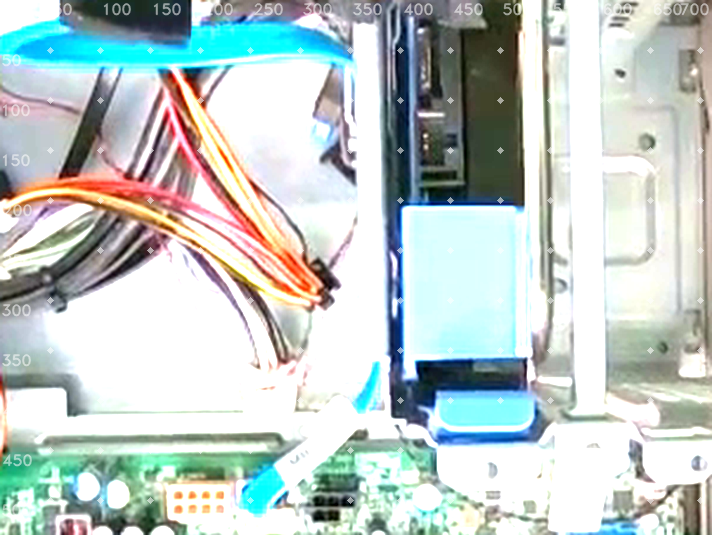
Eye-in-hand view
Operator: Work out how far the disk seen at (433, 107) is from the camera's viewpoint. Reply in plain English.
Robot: It's 16.8 cm away.
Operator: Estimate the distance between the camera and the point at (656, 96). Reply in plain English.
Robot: The camera is 31.3 cm from the point at (656, 96).
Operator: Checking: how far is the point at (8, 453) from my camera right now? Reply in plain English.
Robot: 31.6 cm.
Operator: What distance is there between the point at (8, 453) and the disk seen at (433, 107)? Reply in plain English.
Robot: approx 21.4 cm
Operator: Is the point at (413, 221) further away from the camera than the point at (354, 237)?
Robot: no
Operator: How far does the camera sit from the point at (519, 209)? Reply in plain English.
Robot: Depth: 16.3 cm.
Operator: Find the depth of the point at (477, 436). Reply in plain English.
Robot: I'd estimate 15.8 cm.
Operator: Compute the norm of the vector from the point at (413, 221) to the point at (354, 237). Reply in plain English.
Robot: Somewhere around 15.5 cm.
